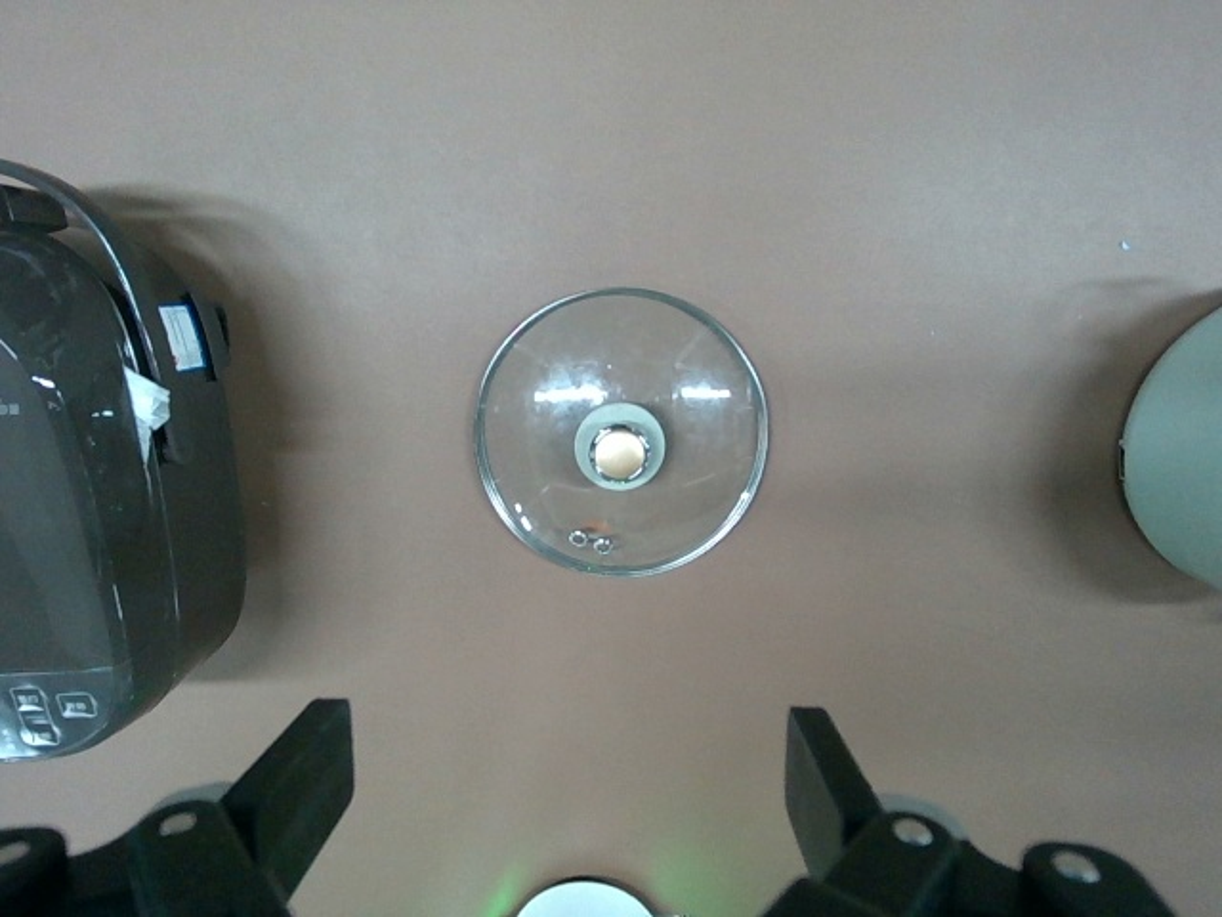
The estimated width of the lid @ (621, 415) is 23.9 cm.
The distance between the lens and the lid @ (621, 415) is 56.7 cm.
